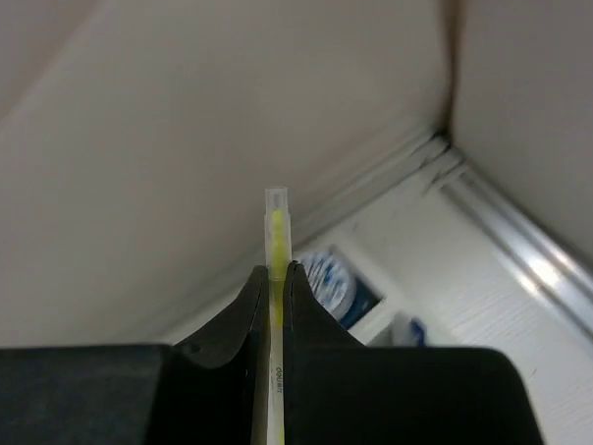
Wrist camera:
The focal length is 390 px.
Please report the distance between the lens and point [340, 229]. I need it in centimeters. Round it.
Point [340, 229] sits about 53 cm away.
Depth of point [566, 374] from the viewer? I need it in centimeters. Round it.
About 37 cm.
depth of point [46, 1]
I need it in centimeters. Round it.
Its depth is about 24 cm.
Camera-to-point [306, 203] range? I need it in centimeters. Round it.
56 cm from the camera.
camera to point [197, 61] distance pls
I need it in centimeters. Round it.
31 cm from the camera.
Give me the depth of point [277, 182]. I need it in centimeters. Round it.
Estimated at 49 cm.
